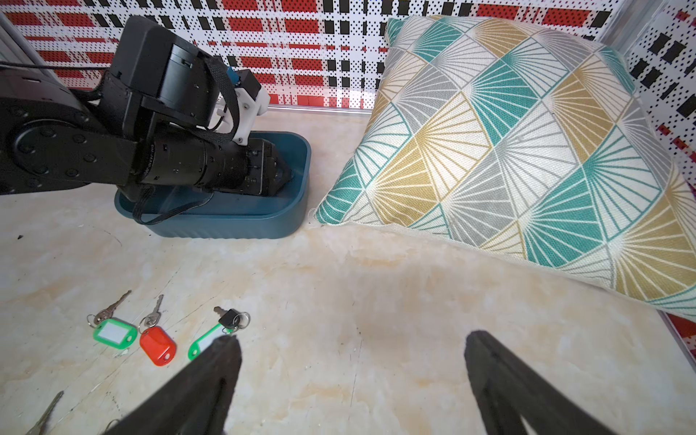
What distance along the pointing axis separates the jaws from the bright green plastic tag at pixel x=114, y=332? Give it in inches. 5.0 in
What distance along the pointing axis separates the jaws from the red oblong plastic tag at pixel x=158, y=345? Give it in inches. 4.6 in
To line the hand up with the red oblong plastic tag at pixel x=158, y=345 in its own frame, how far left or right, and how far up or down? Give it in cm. 21.5 cm to the left, then 15.4 cm down
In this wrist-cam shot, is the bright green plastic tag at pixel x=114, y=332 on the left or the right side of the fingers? left
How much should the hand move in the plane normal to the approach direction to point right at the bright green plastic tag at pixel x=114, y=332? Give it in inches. 10.7 in to the left, then 5.9 in down
